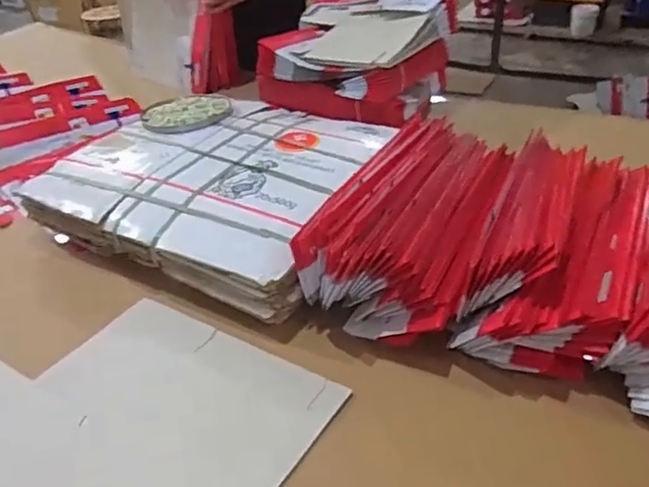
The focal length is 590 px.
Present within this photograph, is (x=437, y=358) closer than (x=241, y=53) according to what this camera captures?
Yes

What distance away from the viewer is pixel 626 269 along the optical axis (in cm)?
67.6

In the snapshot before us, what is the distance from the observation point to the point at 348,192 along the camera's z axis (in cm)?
79.7

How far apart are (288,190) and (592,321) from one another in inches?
17.47

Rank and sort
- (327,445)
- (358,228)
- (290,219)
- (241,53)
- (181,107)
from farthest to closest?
(241,53) > (181,107) > (290,219) > (358,228) > (327,445)

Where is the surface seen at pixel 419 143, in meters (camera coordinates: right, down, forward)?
(0.141, -0.148, 0.867)

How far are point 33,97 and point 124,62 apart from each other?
718 millimetres

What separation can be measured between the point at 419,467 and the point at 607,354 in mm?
242

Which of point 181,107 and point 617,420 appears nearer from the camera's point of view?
point 617,420

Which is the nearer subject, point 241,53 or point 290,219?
point 290,219

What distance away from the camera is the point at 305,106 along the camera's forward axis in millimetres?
1250

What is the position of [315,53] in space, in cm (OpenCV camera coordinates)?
(-1.9, -40.2, 123.8)

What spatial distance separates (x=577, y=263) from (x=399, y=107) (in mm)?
598

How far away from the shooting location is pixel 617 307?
0.625 metres

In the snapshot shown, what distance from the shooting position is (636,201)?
2.562 ft

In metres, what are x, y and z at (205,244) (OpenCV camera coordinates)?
(-0.164, 0.002, 0.811)

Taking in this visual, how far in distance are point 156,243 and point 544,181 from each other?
537mm

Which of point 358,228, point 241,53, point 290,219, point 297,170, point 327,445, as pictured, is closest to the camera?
point 327,445

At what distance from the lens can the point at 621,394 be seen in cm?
63.9

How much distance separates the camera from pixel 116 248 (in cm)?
88.6

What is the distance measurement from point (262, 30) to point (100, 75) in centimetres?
59.6

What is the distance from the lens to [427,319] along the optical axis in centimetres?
69.1

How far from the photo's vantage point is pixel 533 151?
2.873 feet
